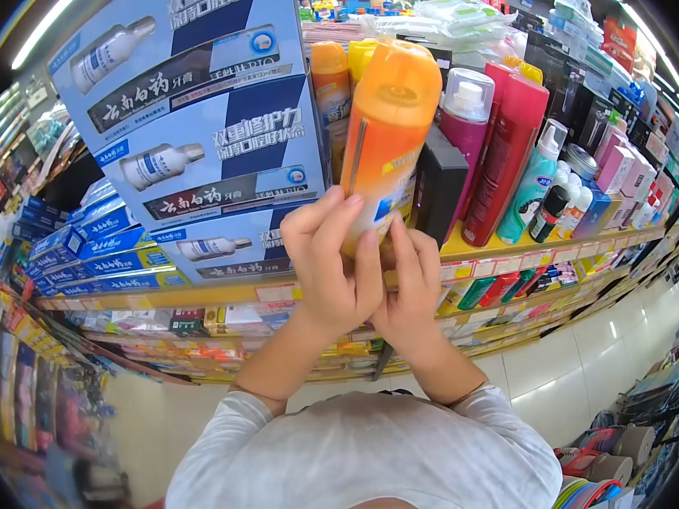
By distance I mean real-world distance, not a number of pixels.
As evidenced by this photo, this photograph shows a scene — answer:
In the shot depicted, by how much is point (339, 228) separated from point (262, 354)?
0.24 meters

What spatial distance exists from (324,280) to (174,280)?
303 millimetres

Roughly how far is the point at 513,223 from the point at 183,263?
1.662ft

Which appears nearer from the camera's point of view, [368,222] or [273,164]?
[368,222]

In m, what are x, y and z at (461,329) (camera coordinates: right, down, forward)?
(0.396, 0.239, 0.748)

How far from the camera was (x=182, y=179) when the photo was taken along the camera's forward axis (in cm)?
22.0

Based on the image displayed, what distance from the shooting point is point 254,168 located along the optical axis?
228 mm

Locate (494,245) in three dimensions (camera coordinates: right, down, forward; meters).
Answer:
(0.254, -0.015, 0.372)

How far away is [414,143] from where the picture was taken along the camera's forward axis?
153 mm

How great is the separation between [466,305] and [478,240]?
11.20 inches

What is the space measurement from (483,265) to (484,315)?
308 mm

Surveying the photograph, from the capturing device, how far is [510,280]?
0.49 meters

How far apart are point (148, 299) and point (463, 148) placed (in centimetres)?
54.6

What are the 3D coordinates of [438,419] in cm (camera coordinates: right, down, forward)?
(12.4, 20.2, 25.5)

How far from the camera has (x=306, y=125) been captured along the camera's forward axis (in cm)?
19.9

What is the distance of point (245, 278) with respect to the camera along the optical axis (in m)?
0.37

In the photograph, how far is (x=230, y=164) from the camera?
0.720 ft

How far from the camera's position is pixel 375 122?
13.7 centimetres

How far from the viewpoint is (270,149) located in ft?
0.70
